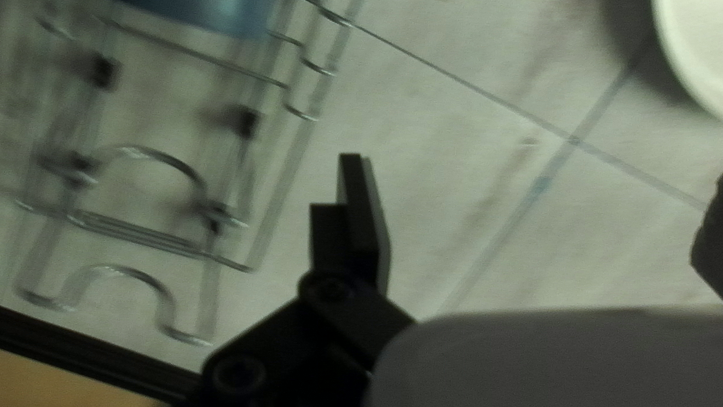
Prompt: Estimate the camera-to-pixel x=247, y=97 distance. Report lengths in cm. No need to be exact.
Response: roughly 36 cm

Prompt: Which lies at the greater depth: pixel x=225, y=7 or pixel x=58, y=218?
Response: pixel x=58, y=218

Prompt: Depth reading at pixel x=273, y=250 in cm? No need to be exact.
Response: roughly 41 cm

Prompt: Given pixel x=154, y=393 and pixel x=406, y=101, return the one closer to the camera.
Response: pixel x=406, y=101

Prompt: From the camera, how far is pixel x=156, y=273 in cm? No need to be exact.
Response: roughly 41 cm

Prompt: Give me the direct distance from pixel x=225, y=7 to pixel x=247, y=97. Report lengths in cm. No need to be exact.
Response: roughly 12 cm

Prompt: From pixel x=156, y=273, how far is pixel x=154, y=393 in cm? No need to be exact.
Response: roughly 10 cm

